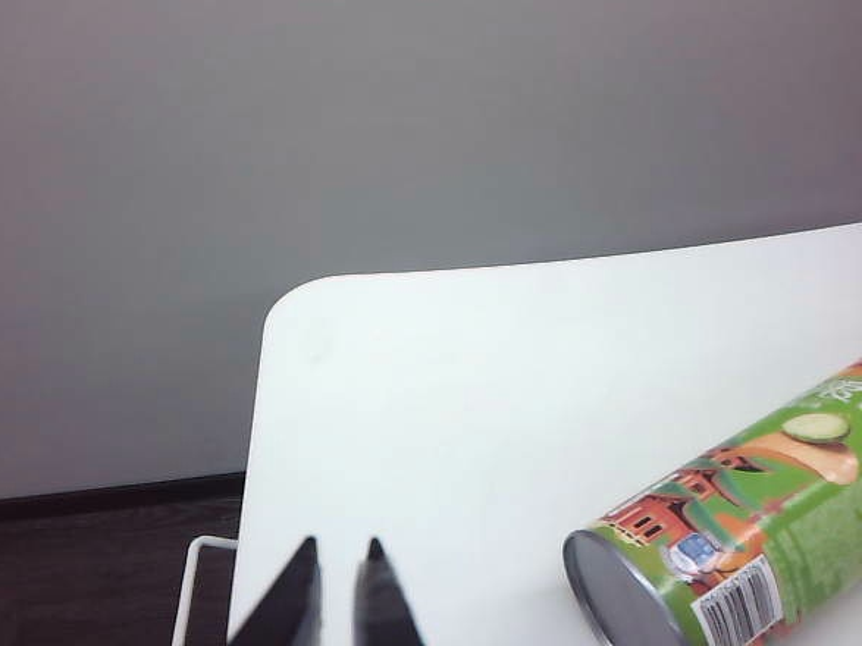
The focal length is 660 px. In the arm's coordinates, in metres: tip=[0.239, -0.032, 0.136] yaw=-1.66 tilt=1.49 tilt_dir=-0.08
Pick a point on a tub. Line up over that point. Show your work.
Tub: pixel (752, 549)
Going straight down, the gripper lands: below the picture
Error right in the picture: about 0.108 m
Error up in the picture: about 0.083 m
Picture right, in the arm's axes = (cos(yaw), sin(yaw)) = (cos(-1.66), sin(-1.66)) = (-0.089, -0.996)
Picture up, in the arm's axes = (-sin(yaw), cos(yaw)) = (0.996, -0.089)
Move = error right * picture right + error up * picture up = 0.108 * (-0.089, -0.996) + 0.083 * (0.996, -0.089) = (0.073, -0.115) m
New position = tip + move = (0.239, -0.032) + (0.073, -0.115) = (0.312, -0.147) m
Length of the move = sqrt(0.073^2 + (-0.115)^2) = 0.136 m
Already lined up (within 0.02 m)? 0.136 >= 0.02, so no
